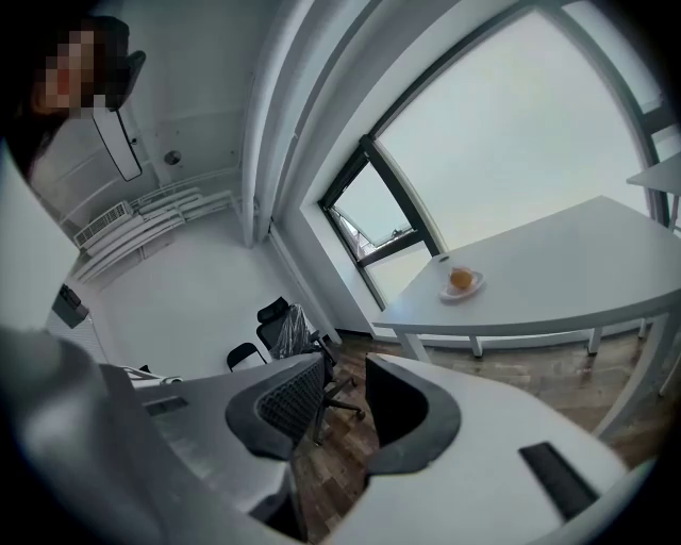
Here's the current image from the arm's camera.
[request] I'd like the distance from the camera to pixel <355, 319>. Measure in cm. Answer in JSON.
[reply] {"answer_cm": 201.6}
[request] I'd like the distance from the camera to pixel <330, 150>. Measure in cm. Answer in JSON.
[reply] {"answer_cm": 104.9}
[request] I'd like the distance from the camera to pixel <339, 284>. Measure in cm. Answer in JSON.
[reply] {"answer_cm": 187.7}
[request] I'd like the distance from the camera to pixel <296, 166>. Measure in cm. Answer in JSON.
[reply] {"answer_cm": 134.0}
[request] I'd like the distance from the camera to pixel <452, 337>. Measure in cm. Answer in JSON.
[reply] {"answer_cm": 104.2}
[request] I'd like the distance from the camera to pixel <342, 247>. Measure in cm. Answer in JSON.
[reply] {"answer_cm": 186.7}
